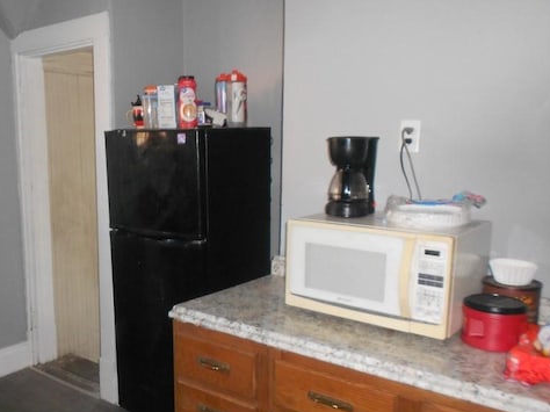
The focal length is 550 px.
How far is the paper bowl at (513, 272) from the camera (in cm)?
159.6
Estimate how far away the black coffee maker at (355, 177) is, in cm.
182.9
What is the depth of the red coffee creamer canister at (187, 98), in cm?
247.1
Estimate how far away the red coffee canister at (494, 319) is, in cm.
144.6
